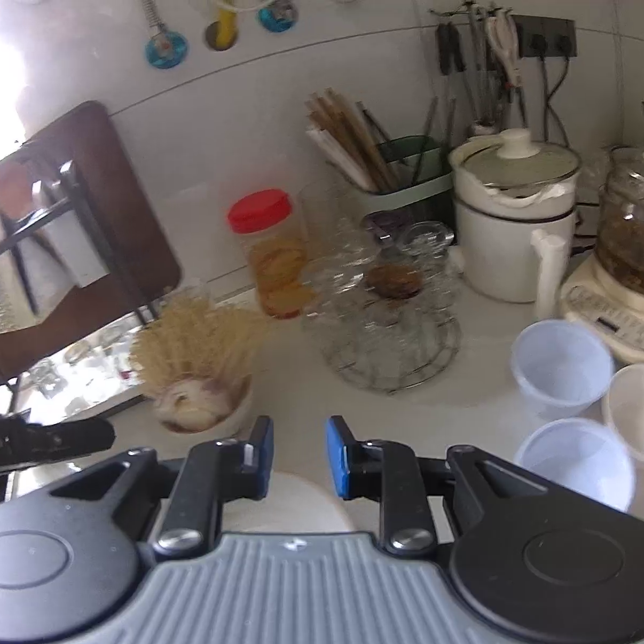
**Question:** If the robot picked up the red-lidded jar, would it need to carry it left or right to reach the white pot at (497, 222)?
A. left
B. right
**Answer:** B. right

**Question:** Is the red-lidded jar less than 2 inches in width?
A. No
B. Yes
**Answer:** A. No

